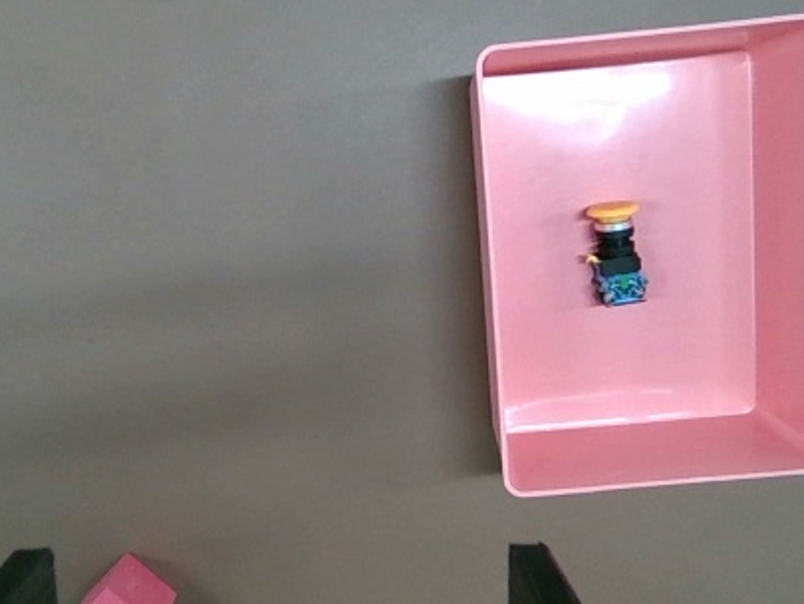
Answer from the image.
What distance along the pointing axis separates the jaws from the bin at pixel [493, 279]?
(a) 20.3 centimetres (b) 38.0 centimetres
b
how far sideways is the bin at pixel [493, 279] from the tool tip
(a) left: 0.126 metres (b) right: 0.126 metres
b
